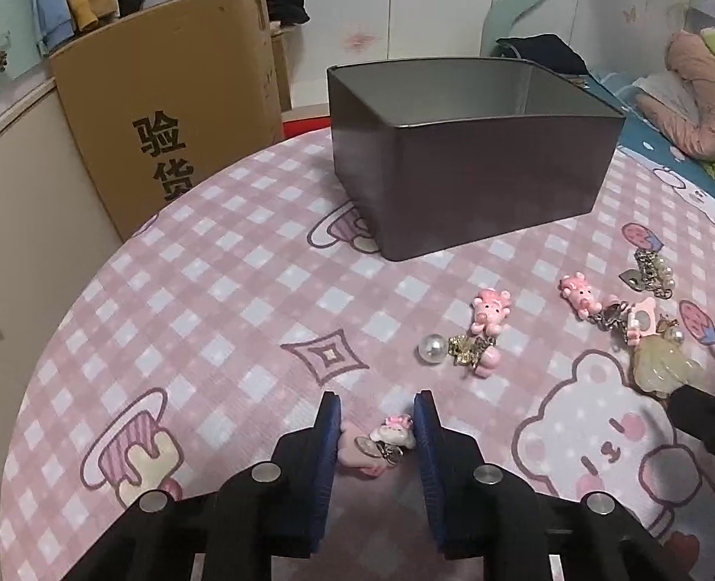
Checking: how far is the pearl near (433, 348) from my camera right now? It's about 14.3 centimetres away.
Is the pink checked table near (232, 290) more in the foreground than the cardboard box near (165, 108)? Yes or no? Yes
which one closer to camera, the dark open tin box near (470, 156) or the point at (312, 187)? Closer: the dark open tin box near (470, 156)
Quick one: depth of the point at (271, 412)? Around 13.0 centimetres.
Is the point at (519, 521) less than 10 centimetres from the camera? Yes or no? Yes
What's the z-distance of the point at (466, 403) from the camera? Looks like 12.8 centimetres.
